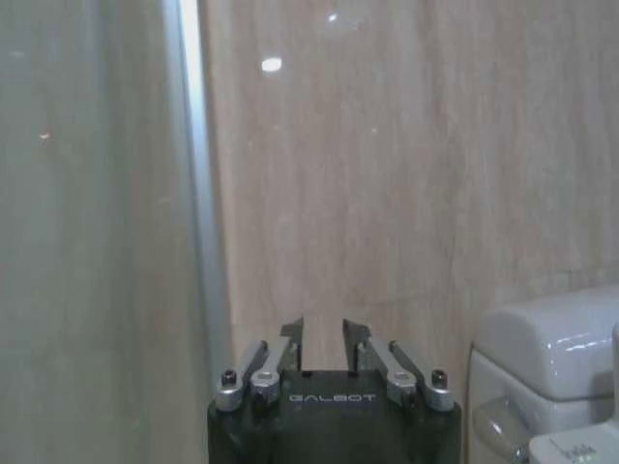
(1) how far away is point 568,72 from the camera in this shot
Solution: 518 millimeters
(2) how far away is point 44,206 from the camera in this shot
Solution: 423 millimeters
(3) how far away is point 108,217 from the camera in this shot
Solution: 427 millimeters
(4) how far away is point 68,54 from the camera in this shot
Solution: 427 millimeters
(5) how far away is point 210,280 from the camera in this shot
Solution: 428 millimeters
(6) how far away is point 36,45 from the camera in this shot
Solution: 424 millimeters
